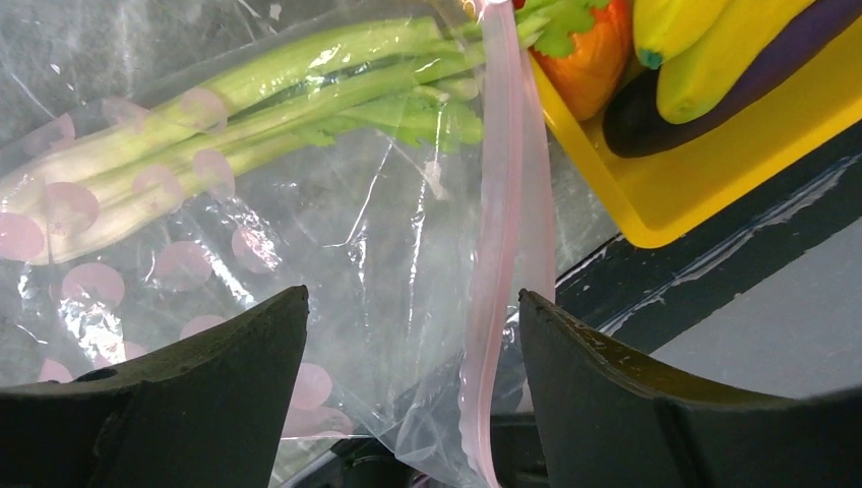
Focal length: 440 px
L/R offset from the fingertips to the yellow tray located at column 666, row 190 (centimeters):
14.4 to the right
the purple eggplant lateral side relative to the gripper:
right
the purple eggplant forward distance from tips along the gripper's pointing direction (centimeters):
11.7
